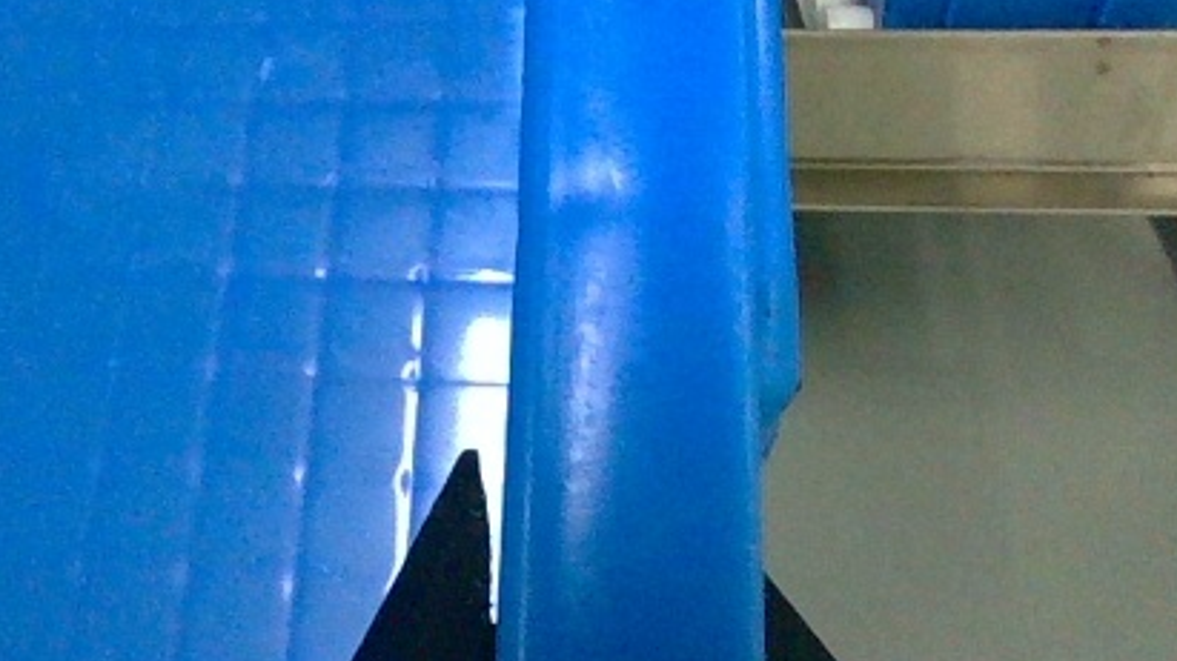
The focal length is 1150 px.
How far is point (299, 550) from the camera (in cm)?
22.6
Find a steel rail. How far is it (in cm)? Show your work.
Pixel: (1066, 115)
Edges: (1067, 212), (1068, 32)
Apparent size = sqrt((1068 - 1067)**2 + (212 - 32)**2) = 180 px
Actual size ~ 8.7 cm
Distance from the camera = focal length * actual size / apparent size = 1150 * 8.7 / 180 = 55.6 cm
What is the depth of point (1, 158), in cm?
27.0
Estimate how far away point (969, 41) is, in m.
0.53
